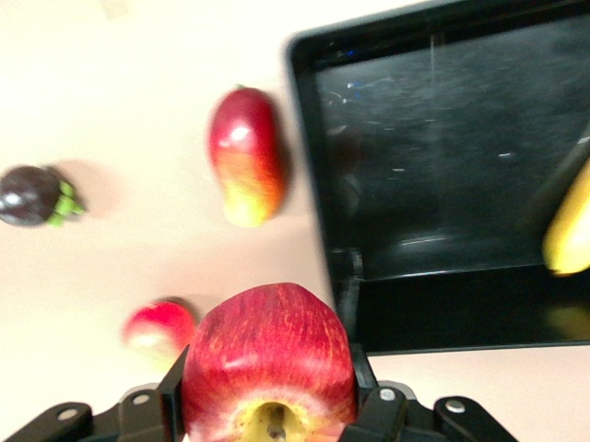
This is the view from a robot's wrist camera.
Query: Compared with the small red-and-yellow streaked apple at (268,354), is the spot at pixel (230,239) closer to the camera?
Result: No.
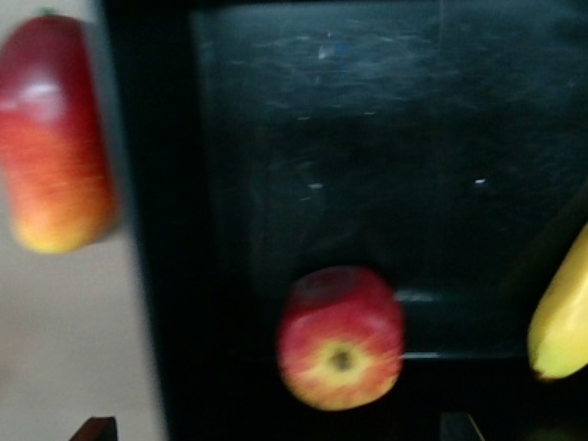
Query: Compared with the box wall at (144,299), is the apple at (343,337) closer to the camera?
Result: No.
